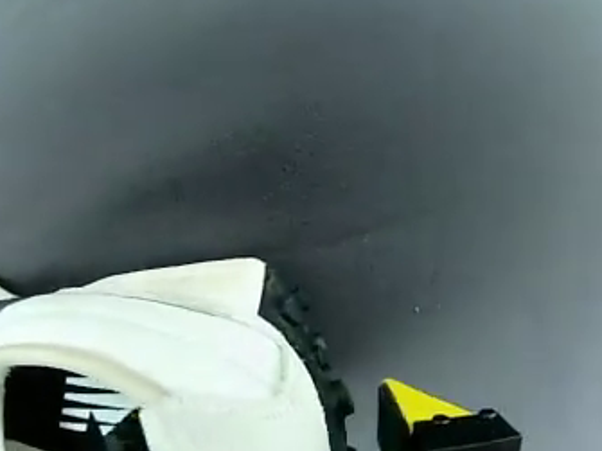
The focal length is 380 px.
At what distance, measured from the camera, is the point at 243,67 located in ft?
0.500

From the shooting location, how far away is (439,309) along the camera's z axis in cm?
15.6

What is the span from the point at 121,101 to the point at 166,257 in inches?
2.86

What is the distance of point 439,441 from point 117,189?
5.85 inches

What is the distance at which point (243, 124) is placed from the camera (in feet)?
0.499

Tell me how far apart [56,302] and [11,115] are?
0.427 feet

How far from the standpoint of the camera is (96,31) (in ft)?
0.488

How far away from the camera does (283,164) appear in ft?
0.501

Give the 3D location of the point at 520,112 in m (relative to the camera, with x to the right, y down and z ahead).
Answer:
(0.108, -0.057, 0.160)

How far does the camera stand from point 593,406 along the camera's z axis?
16.1 centimetres

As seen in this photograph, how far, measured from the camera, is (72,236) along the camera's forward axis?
0.483 ft

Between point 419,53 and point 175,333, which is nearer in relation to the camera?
point 175,333

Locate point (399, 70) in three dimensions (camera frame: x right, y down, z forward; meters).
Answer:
(0.044, -0.070, 0.156)

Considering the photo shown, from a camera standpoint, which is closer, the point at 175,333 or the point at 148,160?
the point at 175,333

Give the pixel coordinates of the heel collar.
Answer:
(229, 394)

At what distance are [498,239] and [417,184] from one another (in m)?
0.048

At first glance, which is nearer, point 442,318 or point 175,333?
point 175,333

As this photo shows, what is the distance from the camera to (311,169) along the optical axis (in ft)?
0.503
